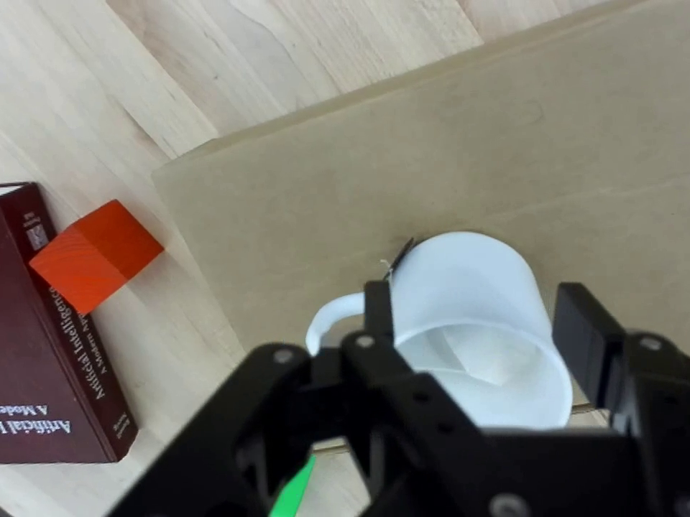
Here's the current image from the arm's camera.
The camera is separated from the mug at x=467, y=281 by 21 centimetres.
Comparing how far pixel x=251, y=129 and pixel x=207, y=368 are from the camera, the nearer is pixel x=251, y=129.
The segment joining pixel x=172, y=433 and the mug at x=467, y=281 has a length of 37 centimetres.
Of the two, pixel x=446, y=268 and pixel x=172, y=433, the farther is pixel x=172, y=433.
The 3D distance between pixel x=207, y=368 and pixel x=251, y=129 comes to 22 centimetres.
